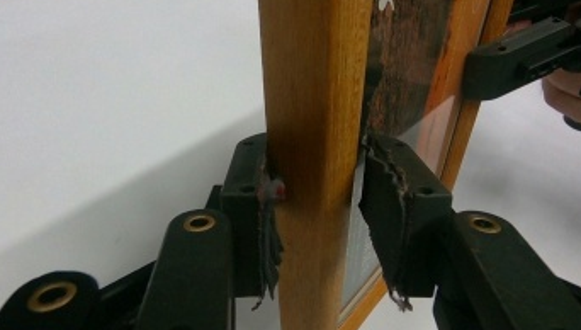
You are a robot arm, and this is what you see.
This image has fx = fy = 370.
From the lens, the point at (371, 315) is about 8.0in away.
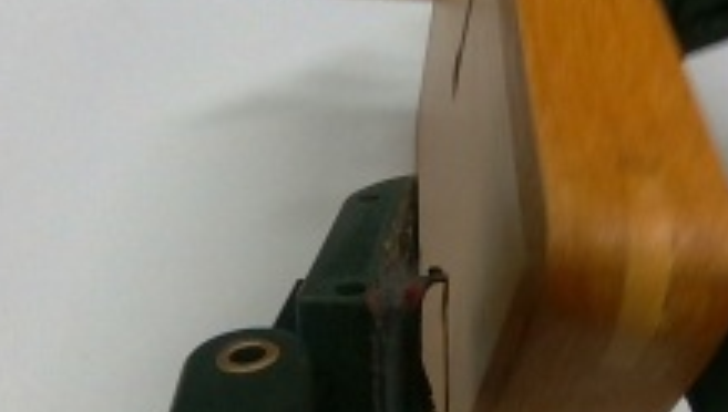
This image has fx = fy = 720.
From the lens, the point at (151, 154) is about 9.3in away.
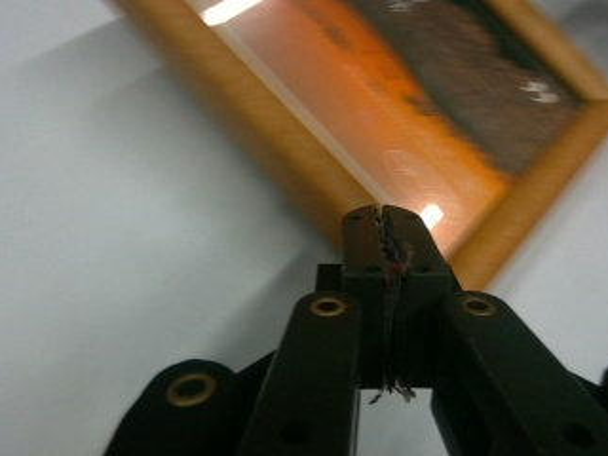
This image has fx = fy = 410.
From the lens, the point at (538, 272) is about 5.2in away.
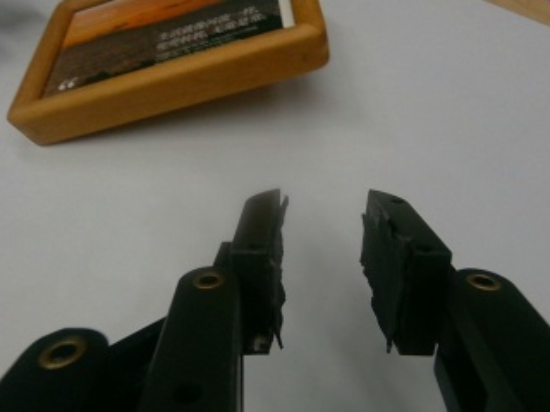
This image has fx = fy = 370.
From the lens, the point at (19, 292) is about 6.4in away.
